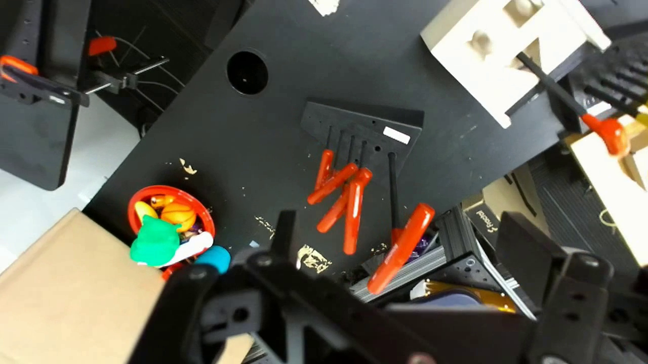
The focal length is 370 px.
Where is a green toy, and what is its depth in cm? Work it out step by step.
Pixel: (156, 244)
Endpoints: (149, 265), (163, 220)
Apparent span = √((163 - 149)² + (265 - 220)²) = 47 px
Physical span ≈ 8.9 cm
Depth = focal length × physical span / apparent span = 370 × 8.9 / 47 = 70.1 cm
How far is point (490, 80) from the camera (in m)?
0.46
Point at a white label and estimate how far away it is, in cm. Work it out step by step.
Pixel: (392, 133)
Endpoints: (384, 129), (409, 141)
Apparent span = √((409 - 384)² + (141 - 129)²) = 28 px
Physical span ≈ 4.5 cm
Depth = focal length × physical span / apparent span = 370 × 4.5 / 28 = 59.5 cm
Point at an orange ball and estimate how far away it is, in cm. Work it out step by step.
Pixel: (178, 214)
Endpoints: (166, 205), (191, 225)
Apparent span = √((191 - 166)² + (225 - 205)²) = 32 px
Physical span ≈ 6.1 cm
Depth = focal length × physical span / apparent span = 370 × 6.1 / 32 = 70.5 cm
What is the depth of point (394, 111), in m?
0.63
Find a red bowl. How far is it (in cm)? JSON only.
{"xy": [149, 191], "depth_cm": 71.9}
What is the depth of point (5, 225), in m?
0.95
